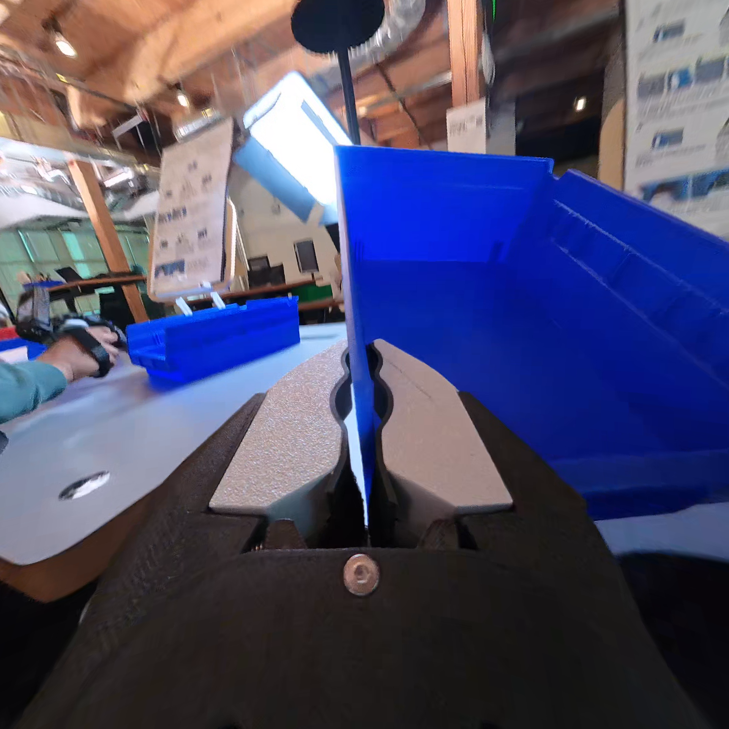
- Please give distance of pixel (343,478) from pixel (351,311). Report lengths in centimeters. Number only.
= 7.4
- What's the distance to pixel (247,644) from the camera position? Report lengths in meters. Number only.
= 0.042
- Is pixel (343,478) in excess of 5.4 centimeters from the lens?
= Yes.
